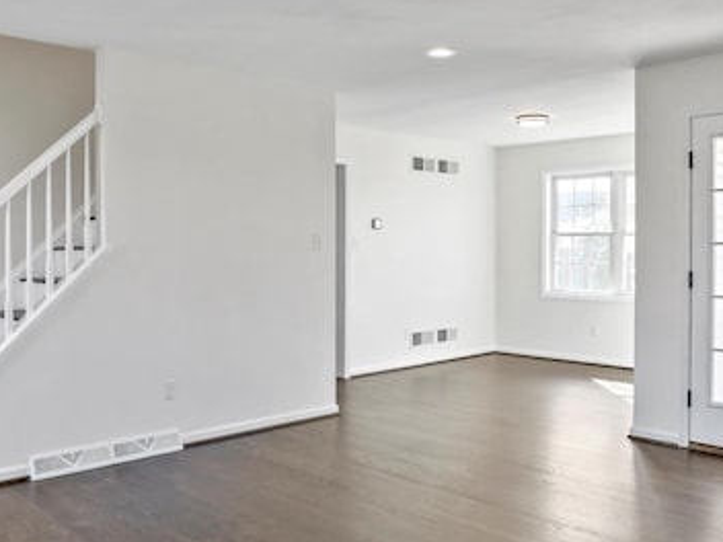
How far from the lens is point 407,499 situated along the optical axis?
3991mm

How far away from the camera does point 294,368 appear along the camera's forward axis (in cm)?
578

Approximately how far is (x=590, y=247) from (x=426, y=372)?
2.40 meters

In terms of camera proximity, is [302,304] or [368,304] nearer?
[302,304]

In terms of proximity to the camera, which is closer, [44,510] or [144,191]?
[44,510]

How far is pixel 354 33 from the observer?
4.32m

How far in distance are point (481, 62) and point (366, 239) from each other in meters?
3.00

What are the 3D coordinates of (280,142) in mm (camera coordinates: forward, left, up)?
(5629, 612, 968)

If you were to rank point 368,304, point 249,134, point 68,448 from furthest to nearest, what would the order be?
point 368,304
point 249,134
point 68,448

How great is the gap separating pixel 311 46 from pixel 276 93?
1.03 meters

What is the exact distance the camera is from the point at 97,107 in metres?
4.71

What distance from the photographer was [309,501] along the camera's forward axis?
396cm

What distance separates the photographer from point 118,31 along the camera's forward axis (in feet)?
14.2

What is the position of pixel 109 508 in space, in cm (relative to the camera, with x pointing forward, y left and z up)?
(387, 129, -121)

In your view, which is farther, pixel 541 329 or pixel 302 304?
pixel 541 329

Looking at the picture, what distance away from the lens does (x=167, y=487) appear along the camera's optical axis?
4.20m

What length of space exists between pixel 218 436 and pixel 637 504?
2.76m

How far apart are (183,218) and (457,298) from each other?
4415mm

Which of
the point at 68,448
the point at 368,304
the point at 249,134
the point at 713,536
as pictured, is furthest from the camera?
the point at 368,304

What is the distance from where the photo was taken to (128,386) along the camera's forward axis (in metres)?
4.81

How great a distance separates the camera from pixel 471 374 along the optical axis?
306 inches

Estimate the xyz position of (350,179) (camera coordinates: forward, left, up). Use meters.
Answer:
(7.53, 0.12, 0.92)

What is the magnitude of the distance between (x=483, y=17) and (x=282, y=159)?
2128 mm
